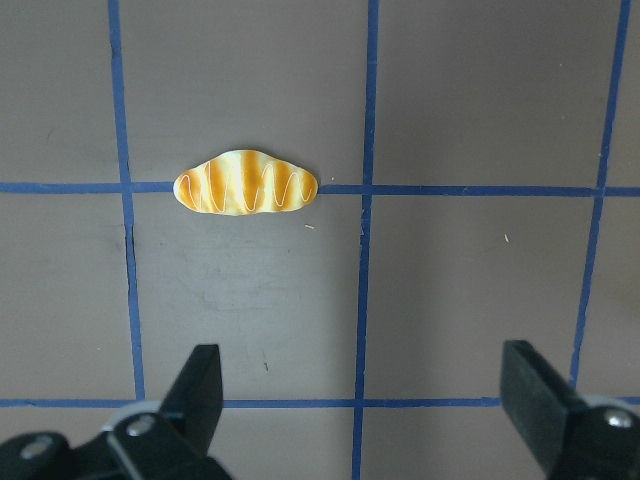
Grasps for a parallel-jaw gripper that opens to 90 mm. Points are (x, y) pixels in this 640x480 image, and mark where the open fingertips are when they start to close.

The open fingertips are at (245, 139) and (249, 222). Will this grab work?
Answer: Yes

